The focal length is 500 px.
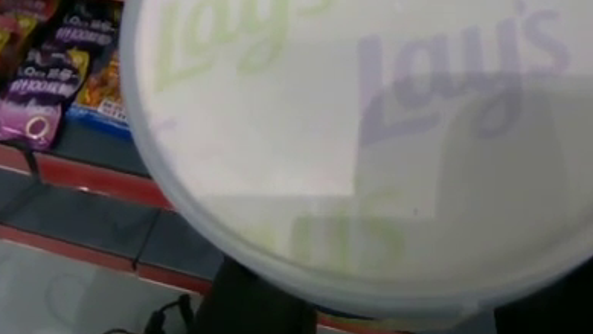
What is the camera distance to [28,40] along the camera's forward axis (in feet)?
2.623

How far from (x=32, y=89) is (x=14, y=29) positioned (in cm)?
11.3

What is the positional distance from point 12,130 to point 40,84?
0.248 ft

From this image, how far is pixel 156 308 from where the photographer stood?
45.11 inches

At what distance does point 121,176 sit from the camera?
2.320 feet

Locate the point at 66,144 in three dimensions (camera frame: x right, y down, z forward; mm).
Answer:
(-314, -32, 729)

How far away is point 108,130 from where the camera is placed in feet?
2.354

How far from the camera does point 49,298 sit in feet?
3.868

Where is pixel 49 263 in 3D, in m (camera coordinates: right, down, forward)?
(-0.549, 0.214, 1.204)

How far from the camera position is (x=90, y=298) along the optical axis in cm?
116.9

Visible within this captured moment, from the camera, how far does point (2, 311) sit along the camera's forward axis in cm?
118.1

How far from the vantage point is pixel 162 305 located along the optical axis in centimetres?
114.3

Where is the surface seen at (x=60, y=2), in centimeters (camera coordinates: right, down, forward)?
(-37.2, -26.3, 83.2)

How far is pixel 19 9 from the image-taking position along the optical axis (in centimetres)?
82.3
